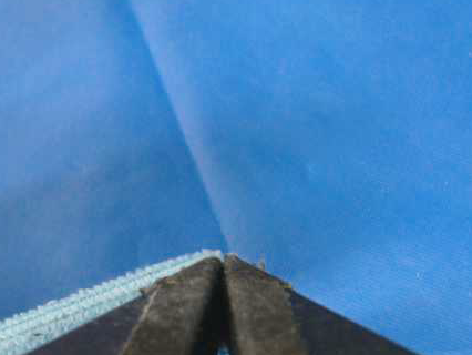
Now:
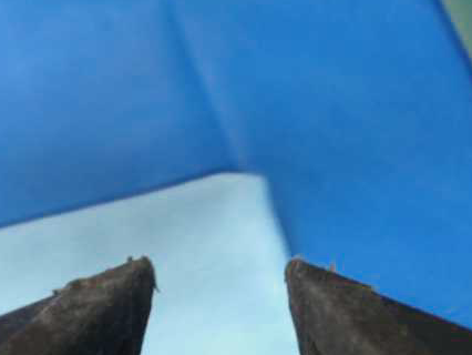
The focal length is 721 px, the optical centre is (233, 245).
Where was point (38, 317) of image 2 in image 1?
on the gripper
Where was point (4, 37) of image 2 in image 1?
out of view
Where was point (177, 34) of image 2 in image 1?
out of view
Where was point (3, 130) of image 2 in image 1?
out of view
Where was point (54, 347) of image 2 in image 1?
on the gripper
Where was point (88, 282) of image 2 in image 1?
on the gripper
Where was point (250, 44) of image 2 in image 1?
out of view
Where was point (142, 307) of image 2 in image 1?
on the gripper
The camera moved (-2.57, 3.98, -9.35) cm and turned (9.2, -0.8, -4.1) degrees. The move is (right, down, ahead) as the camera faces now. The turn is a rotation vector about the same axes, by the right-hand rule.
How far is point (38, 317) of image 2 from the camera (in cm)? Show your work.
In image 1: it moves with the camera, so can't triangulate
Estimated depth ≈ 10.7 cm
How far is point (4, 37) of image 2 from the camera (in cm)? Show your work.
In image 1: out of view, so can't triangulate
Estimated depth ≈ 36.3 cm
